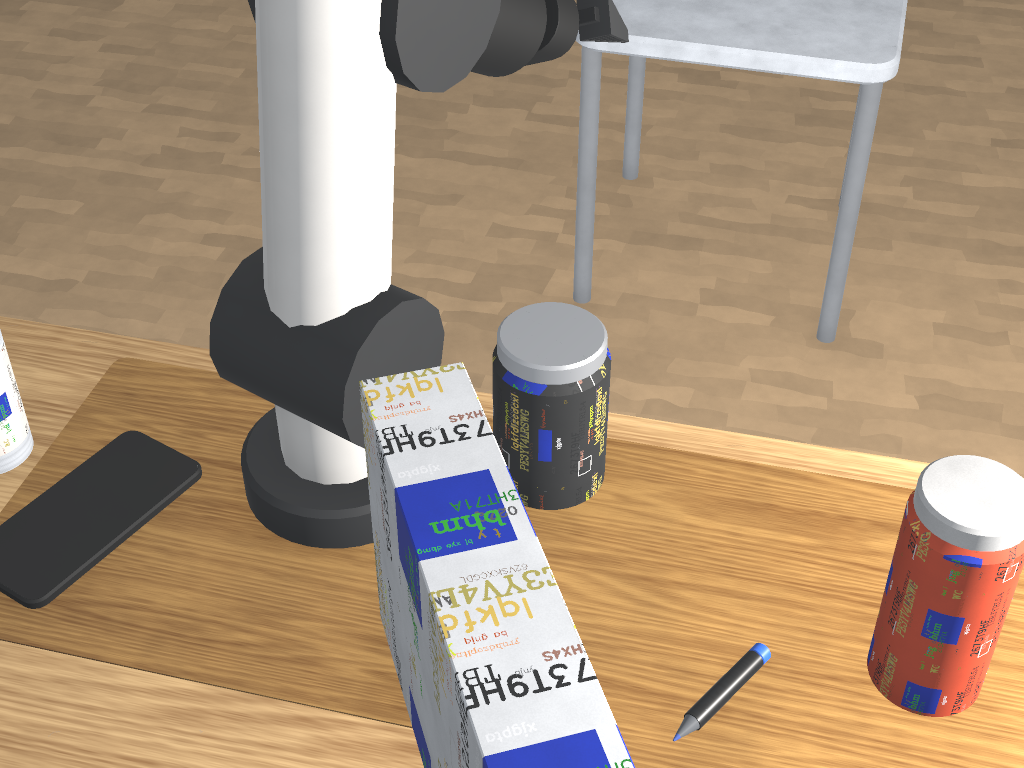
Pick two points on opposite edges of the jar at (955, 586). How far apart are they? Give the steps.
Real size: about 6.4 cm
Endpoints: (889, 570), (1010, 601)
Size in the image = sqrt((1010 - 889)^2 + (601 - 570)^2) = 125 px
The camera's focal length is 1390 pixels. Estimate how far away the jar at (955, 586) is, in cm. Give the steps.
Depth = focal length * real size / size in the image = 1390 * 6.4 / 125 = 71.2 cm
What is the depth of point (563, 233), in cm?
232.9
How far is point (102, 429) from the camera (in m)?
0.990
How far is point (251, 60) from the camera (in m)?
2.810
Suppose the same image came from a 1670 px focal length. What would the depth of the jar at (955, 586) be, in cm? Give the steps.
Depth = focal length * real size / size in the image = 1670 * 6.4 / 125 = 85.5 cm
